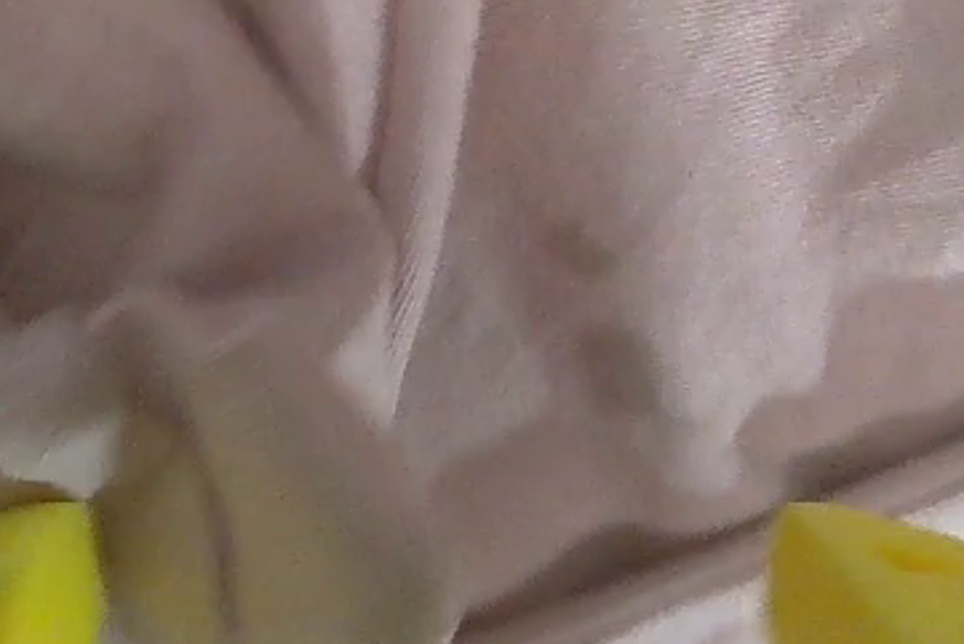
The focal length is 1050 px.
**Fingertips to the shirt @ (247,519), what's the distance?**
0.018 meters

